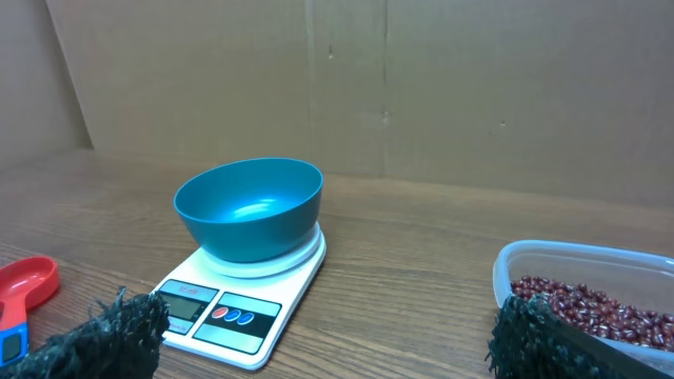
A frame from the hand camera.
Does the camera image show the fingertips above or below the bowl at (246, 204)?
below
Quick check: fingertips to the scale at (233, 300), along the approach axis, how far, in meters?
approx. 0.189 meters
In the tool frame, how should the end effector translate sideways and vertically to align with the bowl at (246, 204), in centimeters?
left: 12.1 centimeters, down: 14.2 centimeters
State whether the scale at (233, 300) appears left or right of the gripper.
left
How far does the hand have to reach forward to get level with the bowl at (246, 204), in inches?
approx. 13.3 inches
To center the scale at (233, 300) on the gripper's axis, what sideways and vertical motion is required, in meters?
left: 0.102 meters, down: 0.171 meters
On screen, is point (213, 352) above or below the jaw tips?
below
